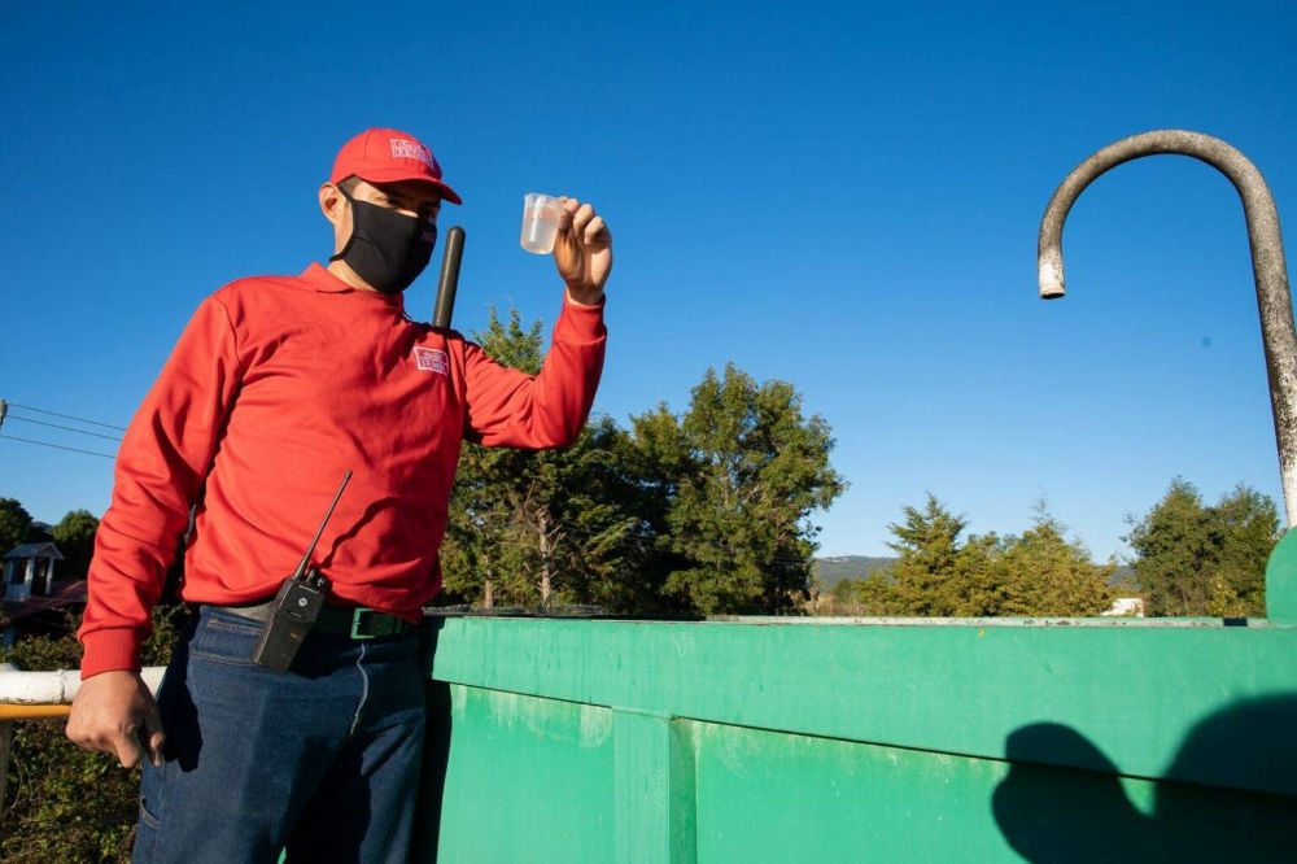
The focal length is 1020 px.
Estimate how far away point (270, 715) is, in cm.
124.0
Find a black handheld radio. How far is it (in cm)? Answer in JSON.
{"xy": [296, 606], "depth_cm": 124.6}
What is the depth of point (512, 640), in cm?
144.3
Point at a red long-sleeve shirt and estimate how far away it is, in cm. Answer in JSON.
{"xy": [301, 440], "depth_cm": 133.6}
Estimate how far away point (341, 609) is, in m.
1.308
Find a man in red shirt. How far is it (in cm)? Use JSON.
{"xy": [275, 492], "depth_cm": 131.2}
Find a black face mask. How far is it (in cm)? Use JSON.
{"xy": [387, 245], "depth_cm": 153.1}
